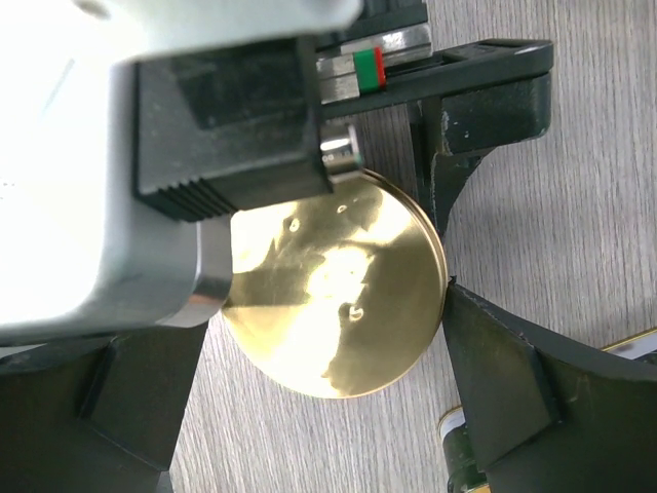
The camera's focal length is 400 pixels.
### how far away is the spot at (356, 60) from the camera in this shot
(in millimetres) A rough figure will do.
76 mm

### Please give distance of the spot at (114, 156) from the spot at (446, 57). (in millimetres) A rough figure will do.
71 mm

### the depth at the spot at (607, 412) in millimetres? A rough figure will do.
61 mm

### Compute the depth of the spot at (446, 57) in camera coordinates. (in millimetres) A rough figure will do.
82 mm

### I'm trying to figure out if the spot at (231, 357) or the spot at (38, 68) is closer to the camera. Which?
the spot at (38, 68)

